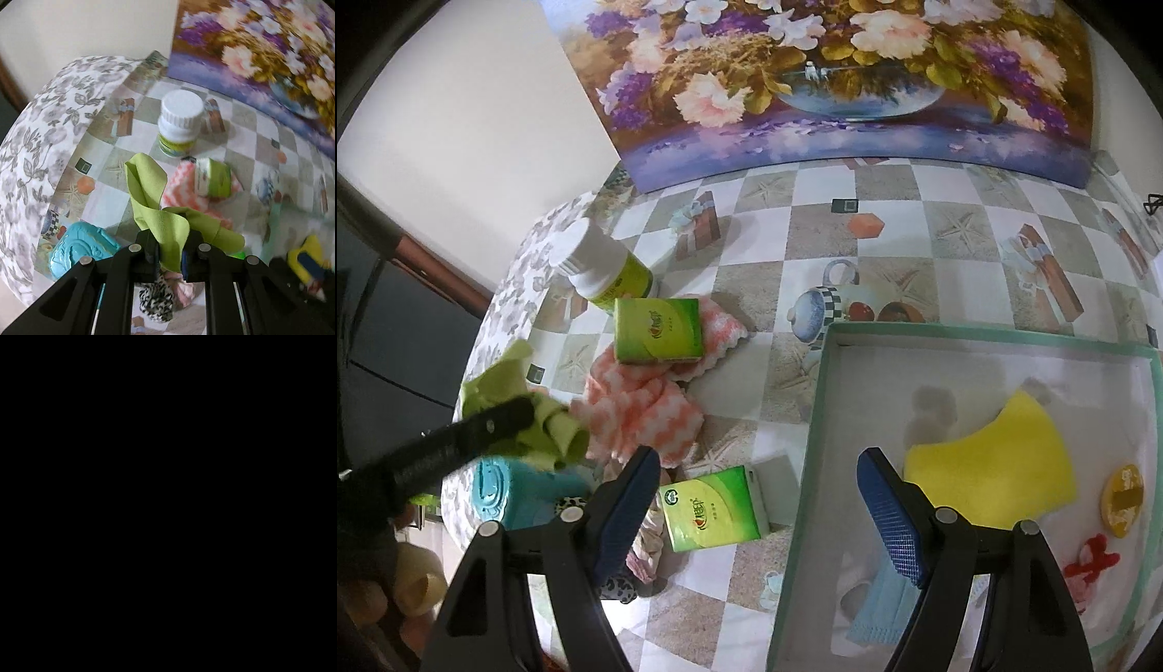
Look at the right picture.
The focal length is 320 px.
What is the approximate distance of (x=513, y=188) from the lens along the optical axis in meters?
0.478

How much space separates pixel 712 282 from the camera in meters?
0.274

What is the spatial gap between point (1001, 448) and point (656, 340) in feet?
0.739

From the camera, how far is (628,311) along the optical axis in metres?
0.207

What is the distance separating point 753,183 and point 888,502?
333 millimetres

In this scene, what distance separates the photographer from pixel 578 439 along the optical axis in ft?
0.487

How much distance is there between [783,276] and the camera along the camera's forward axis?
249 mm

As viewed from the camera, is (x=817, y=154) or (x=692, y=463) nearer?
(x=692, y=463)

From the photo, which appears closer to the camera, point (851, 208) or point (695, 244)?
point (851, 208)

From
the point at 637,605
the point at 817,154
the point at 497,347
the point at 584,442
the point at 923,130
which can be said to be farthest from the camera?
the point at 497,347

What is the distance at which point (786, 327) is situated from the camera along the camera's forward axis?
23.3cm

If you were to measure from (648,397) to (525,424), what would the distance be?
0.093 metres

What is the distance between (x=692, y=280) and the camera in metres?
0.283

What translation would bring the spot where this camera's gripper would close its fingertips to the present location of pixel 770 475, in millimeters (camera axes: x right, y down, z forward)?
(9, 37, 69)

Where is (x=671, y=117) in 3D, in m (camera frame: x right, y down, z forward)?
(-0.097, -0.287, 0.276)

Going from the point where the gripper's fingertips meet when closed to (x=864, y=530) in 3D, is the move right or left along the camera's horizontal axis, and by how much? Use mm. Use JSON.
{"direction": "right", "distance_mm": 64}

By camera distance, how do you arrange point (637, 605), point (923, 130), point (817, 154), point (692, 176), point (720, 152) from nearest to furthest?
point (637, 605), point (923, 130), point (817, 154), point (720, 152), point (692, 176)

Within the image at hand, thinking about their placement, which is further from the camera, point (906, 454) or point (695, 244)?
point (695, 244)

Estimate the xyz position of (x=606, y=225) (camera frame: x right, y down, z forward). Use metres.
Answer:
(-0.208, -0.195, 0.377)

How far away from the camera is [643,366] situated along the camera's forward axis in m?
0.220

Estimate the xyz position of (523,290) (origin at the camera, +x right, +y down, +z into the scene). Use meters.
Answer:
(-0.395, -0.126, 0.424)

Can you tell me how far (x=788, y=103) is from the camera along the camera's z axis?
0.241m

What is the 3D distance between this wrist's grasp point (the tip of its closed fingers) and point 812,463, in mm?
58

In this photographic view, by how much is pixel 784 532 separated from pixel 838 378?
0.106 m

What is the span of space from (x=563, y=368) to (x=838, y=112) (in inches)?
15.74

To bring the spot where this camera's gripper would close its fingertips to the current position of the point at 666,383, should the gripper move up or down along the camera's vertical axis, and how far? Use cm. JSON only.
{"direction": "up", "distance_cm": 2.2}

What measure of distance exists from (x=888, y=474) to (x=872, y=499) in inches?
0.44
